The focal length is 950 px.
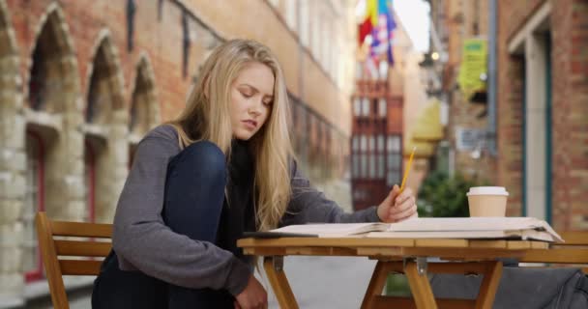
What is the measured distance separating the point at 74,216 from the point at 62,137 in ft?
1.91

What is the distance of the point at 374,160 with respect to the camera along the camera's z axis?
36250mm

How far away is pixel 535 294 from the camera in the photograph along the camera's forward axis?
7.41 feet

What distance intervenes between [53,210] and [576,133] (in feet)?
11.8

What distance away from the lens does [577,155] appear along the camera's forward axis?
238 inches

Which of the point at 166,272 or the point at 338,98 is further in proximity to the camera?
the point at 338,98

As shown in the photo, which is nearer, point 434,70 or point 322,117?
point 434,70

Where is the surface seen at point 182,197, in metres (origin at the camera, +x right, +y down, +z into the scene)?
(-0.22, 0.09, 1.92)

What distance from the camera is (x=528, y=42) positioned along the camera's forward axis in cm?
798

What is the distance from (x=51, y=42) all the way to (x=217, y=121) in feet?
15.5

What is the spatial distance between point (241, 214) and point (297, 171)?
0.40m

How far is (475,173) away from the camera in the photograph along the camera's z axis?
1345cm

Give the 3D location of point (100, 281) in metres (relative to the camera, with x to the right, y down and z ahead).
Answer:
(-0.44, 0.29, 2.15)

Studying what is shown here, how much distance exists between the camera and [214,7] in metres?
10.3

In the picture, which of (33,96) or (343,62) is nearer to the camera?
(33,96)

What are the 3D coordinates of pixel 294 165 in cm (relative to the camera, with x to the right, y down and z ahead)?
(0, 3, 252)

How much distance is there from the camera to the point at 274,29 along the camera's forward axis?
53.7 ft

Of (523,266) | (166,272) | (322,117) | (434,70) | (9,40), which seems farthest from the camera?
(322,117)

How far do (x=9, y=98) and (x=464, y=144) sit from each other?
257 inches

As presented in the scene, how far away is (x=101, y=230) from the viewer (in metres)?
2.42

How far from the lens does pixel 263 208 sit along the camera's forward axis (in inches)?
90.3

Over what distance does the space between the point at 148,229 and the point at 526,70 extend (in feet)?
22.9

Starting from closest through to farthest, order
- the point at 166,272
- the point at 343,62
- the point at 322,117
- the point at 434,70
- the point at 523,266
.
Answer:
1. the point at 166,272
2. the point at 523,266
3. the point at 434,70
4. the point at 322,117
5. the point at 343,62
